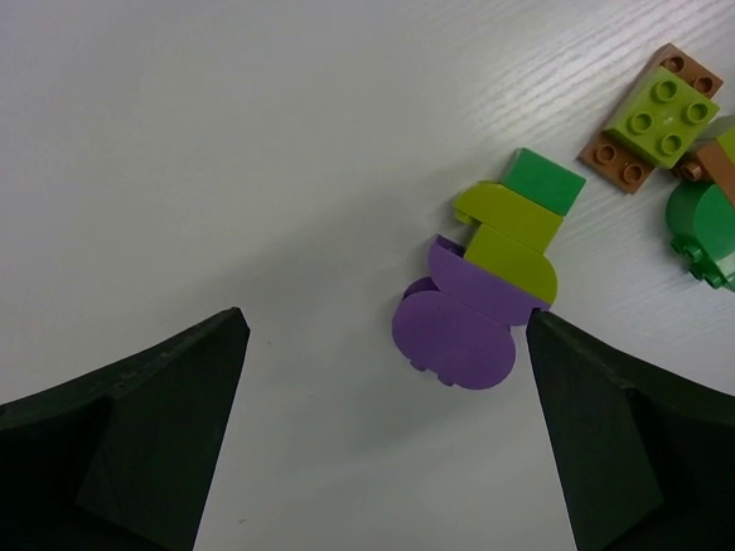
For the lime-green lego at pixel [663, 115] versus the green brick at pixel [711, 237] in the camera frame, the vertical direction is up.
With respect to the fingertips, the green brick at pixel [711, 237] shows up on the right side of the frame.
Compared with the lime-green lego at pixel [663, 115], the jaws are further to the left in the image.
